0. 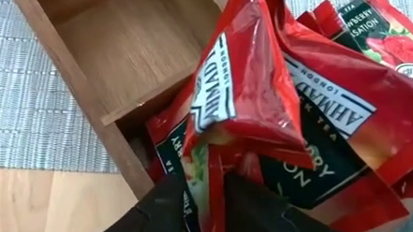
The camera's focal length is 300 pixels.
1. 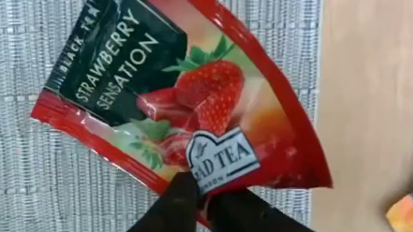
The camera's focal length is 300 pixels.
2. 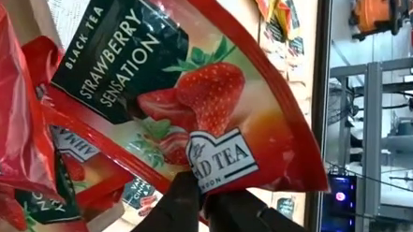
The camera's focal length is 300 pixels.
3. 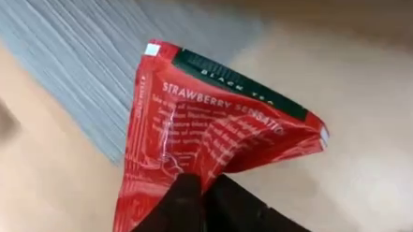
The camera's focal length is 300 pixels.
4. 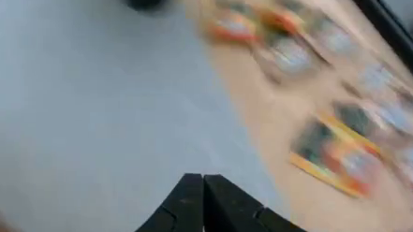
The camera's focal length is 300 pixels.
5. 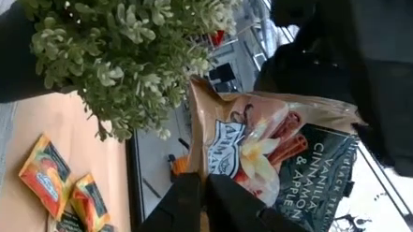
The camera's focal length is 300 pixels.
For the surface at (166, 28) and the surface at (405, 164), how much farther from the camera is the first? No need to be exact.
Something like 10 cm.

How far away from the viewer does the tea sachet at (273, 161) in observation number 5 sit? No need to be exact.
Close to 12 cm.

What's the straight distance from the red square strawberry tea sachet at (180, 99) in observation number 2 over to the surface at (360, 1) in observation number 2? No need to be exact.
Approximately 414 cm.

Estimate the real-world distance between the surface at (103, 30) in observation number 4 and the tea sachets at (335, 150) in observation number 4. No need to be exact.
28 cm or so.

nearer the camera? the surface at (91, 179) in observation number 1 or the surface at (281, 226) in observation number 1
That would be the surface at (281, 226) in observation number 1.

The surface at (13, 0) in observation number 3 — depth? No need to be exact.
14 cm.

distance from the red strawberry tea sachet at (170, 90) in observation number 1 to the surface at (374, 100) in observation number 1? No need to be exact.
Around 8 cm.

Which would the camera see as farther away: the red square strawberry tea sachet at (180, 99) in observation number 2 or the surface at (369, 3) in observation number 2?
I'd go with the surface at (369, 3) in observation number 2.

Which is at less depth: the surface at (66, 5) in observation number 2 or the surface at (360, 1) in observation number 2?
The surface at (66, 5) in observation number 2.

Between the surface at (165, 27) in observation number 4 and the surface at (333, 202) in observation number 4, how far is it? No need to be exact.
It's about 26 cm.

